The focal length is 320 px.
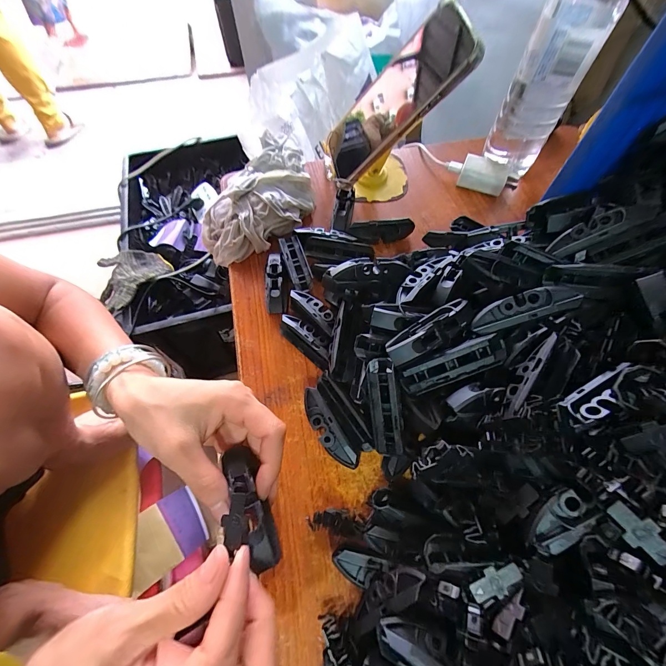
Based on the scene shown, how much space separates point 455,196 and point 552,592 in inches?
15.20

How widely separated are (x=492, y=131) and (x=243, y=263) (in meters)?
0.340

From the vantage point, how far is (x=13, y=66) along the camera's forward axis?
1268 millimetres

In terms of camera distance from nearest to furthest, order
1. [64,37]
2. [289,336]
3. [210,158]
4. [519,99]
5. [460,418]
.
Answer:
[460,418] < [289,336] < [519,99] < [210,158] < [64,37]

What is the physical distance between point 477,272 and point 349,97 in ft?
1.909

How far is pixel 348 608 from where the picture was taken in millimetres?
218

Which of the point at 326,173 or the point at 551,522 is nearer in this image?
the point at 551,522

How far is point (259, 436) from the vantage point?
0.210 meters

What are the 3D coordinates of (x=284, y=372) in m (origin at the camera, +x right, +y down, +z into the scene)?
(-0.044, 0.036, 0.295)

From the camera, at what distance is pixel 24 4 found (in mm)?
1656

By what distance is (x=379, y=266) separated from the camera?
0.892 feet

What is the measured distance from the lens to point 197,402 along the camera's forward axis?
20.4 centimetres

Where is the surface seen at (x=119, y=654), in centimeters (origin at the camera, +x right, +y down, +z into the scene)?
(-9.3, 13.9, 14.0)

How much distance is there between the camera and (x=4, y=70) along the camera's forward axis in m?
1.267

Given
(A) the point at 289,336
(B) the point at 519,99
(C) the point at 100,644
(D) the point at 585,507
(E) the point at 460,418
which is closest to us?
(C) the point at 100,644

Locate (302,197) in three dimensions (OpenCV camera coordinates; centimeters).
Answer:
(-3.5, -15.3, 36.6)

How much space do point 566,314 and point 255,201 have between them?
304mm

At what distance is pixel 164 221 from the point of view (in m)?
0.836

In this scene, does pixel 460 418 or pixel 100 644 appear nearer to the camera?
pixel 100 644

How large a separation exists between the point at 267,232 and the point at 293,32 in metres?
0.771

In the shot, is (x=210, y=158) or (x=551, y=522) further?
(x=210, y=158)

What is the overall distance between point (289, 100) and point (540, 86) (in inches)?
16.36

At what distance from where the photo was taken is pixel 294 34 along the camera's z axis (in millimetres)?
794
